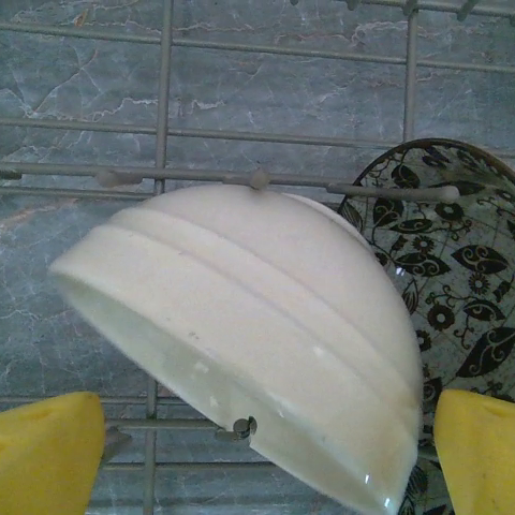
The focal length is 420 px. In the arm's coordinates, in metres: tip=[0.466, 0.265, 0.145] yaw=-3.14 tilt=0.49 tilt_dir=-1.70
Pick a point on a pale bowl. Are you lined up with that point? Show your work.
Pale bowl: pixel (241, 322)
Going straight down, the gripper lands at: (268, 411)
Error right in the image ≈ -0.006 m
Error up in the image ≈ 0.021 m
Image right, in the arm's axes = (cos(yaw), sin(yaw)) = (cos(-3.14), sin(-3.14)) = (-1.000, -0.002)
Image up, in the arm's axes = (-sin(yaw), cos(yaw)) = (0.002, -1.000)
Move = error right × image right + error up × image up = -0.006 × (-1.000, -0.002) + 0.021 × (0.002, -1.000) = (0.006, -0.021) m
New position = tip + move = (0.466, 0.265) + (0.006, -0.021) = (0.472, 0.244) m
Length of the move = √(0.006² + (-0.021)²) = 0.022 m
Lined up (within 0.02 m)? 0.022 ≥ 0.02, so no
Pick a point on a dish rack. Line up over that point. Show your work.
Dish rack: pixel (166, 107)
Going straight down, the gripper lands at: (268, 411)
Error right in the image ≈ -0.039 m
Error up in the image ≈ 0.104 m
Image right, in the arm's axes = (cos(yaw), sin(yaw)) = (cos(-3.14), sin(-3.14)) = (-1.000, -0.002)
Image up, in the arm's axes = (-sin(yaw), cos(yaw)) = (0.002, -1.000)
Move = error right × image right + error up × image up = -0.039 × (-1.000, -0.002) + 0.104 × (0.002, -1.000) = (0.039, -0.104) m
New position = tip + move = (0.466, 0.265) + (0.039, -0.104) = (0.505, 0.161) m
Length of the move = √(0.039² + (-0.104)²) = 0.111 m
Lined up to begin with (within 0.02 m)? 0.111 ≥ 0.02, so no
